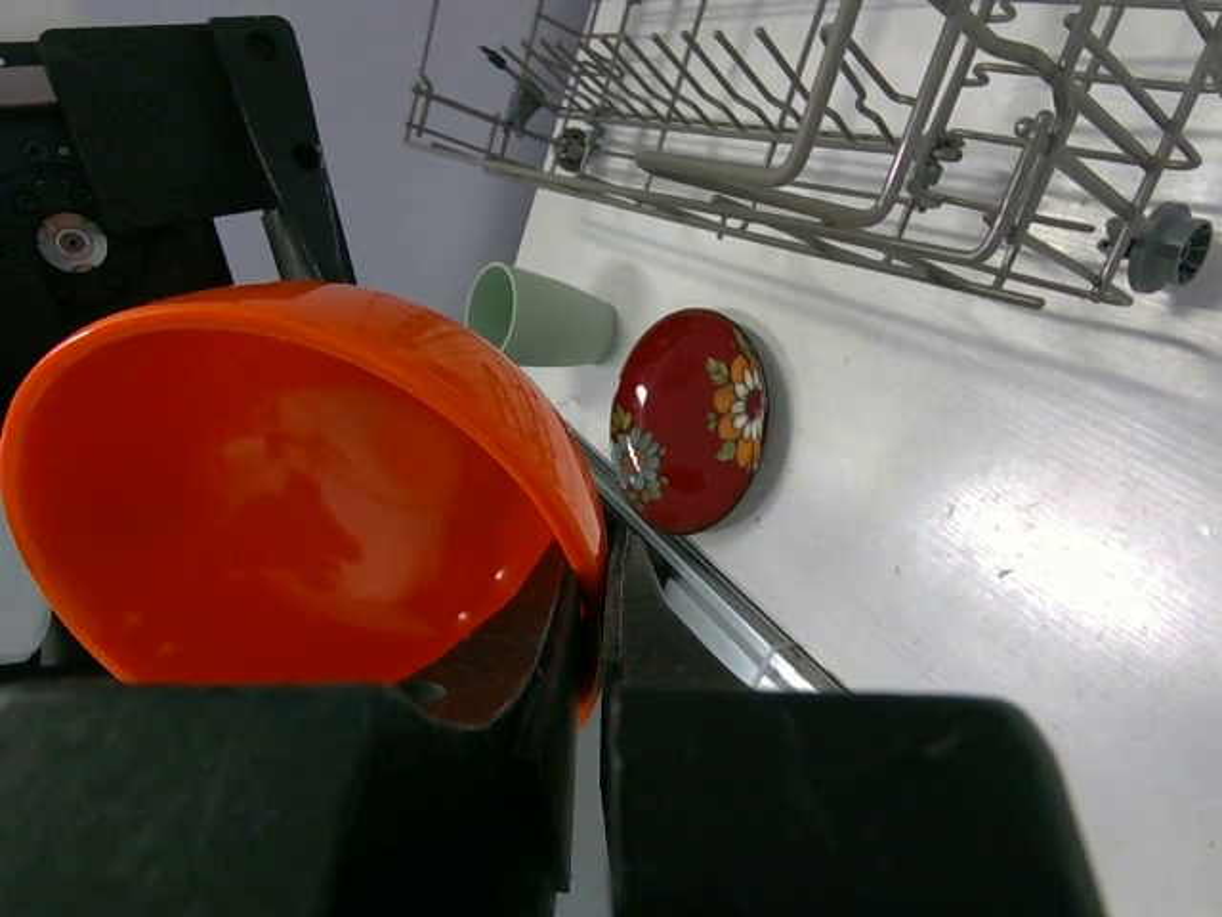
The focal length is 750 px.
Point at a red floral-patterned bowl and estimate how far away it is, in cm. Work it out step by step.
Pixel: (690, 411)
Opposite edges: (689, 310), (689, 532)
Span in pixels = 532 - 310 = 222 px
Real span ≈ 15.5 cm
Distance = focal length * real span / span in pixels = 750 * 15.5 / 222 = 52.4 cm
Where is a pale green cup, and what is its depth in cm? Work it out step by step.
Pixel: (545, 323)
Opposite edges: (469, 299), (612, 347)
Span in pixels = sqrt((612 - 469)^2 + (347 - 299)^2) = 151 px
Real span ≈ 12.1 cm
Distance = focal length * real span / span in pixels = 750 * 12.1 / 151 = 60.1 cm
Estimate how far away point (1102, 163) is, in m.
0.338
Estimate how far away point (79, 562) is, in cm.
14.6
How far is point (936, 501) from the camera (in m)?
0.399
